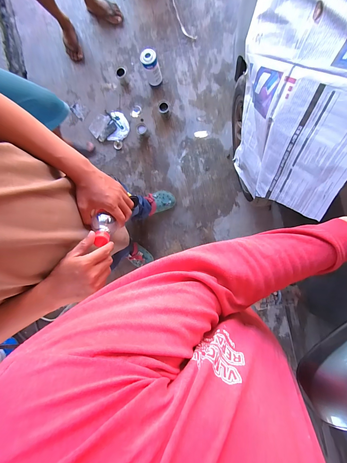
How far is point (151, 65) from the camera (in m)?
1.247
